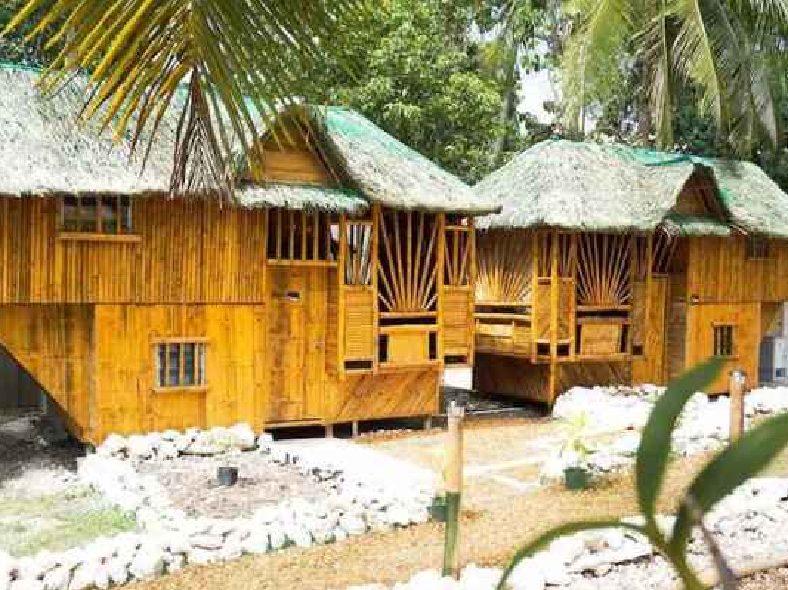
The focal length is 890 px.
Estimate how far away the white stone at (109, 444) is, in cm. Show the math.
Edge pixels: (96, 447), (126, 447)
Physical size ≈ 31.4 cm
Apparent size = 126 - 96 = 30 px
Distance = focal length × physical size / apparent size = 890 × 31.4 / 30 = 931.5 cm
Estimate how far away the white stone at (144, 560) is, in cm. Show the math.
Edge pixels: (129, 565), (165, 565)
Physical size ≈ 24.1 cm
Apparent size = 165 - 129 = 36 px
Distance = focal length × physical size / apparent size = 890 × 24.1 / 36 = 595.8 cm
